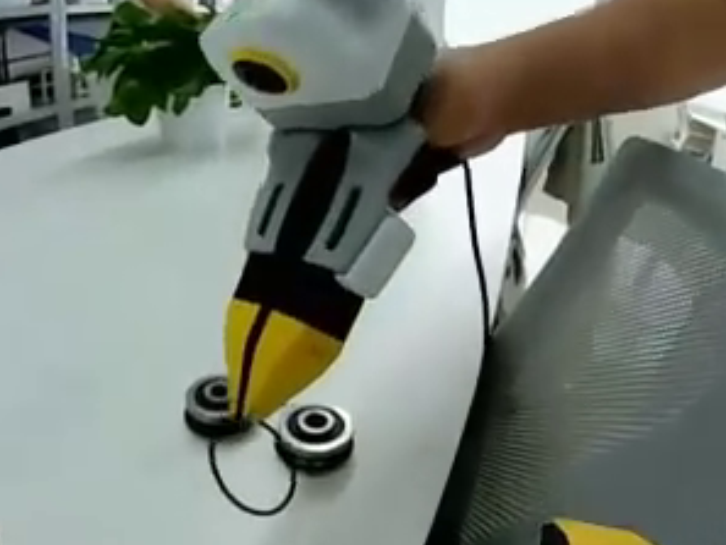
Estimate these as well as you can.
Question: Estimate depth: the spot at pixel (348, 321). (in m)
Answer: 0.200 meters.

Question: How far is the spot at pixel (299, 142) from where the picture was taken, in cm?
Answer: 22.8 centimeters.

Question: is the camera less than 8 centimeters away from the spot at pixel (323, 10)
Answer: No.

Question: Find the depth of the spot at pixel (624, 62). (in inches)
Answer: 9.5 inches.

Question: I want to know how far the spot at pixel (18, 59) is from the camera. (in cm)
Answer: 226.3 centimeters.

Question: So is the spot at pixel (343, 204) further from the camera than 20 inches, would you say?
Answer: No.

